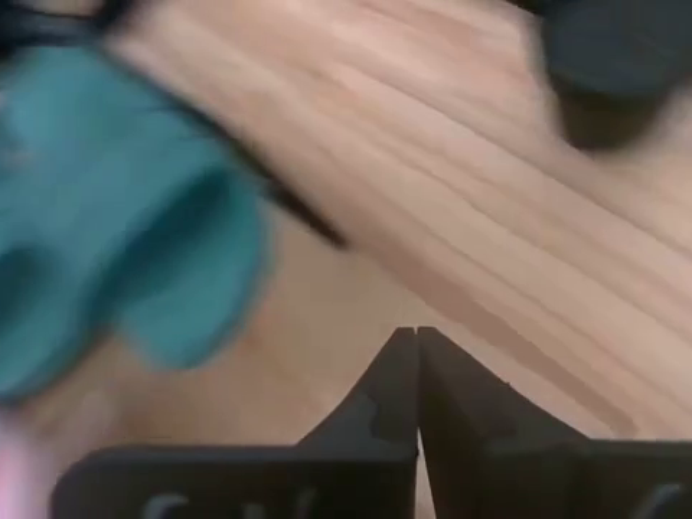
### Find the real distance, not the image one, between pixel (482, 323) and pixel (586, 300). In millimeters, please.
75mm.

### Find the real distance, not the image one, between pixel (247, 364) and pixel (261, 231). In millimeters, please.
190mm.

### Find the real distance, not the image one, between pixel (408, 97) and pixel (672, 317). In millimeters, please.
290mm.

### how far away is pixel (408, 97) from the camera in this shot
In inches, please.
17.5in.

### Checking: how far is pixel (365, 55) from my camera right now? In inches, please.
18.9in.

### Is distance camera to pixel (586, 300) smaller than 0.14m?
No.

